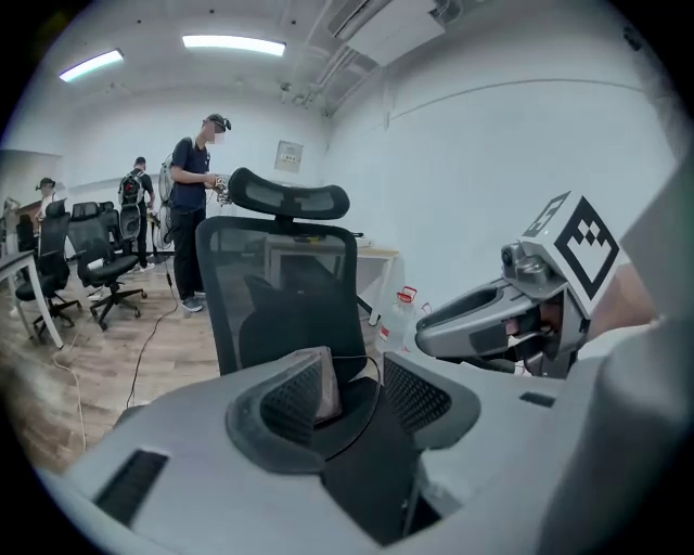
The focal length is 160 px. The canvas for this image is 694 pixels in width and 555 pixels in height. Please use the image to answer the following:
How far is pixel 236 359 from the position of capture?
1.081 ft

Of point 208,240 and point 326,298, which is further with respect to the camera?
point 326,298

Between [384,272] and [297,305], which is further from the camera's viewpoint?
[384,272]

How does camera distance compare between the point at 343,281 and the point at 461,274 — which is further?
the point at 461,274

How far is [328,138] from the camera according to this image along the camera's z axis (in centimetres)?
261.7

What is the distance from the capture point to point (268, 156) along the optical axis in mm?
2317

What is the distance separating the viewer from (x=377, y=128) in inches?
58.64

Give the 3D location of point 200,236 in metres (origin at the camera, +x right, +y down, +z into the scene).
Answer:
(-0.394, -0.101, 0.339)

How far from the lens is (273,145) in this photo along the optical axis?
7.466 ft

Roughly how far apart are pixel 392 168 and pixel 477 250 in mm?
1087

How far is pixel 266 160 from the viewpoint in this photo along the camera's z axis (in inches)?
91.89

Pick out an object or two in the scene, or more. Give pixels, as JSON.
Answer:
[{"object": "standing person", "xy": [194, 196]}]

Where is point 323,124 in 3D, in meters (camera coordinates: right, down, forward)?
(-0.486, -2.918, 2.471)

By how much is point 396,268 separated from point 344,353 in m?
1.012

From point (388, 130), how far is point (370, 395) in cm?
213.5

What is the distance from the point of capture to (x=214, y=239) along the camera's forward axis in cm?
36.3

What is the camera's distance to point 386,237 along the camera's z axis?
1.463 m

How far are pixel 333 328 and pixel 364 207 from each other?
1547mm
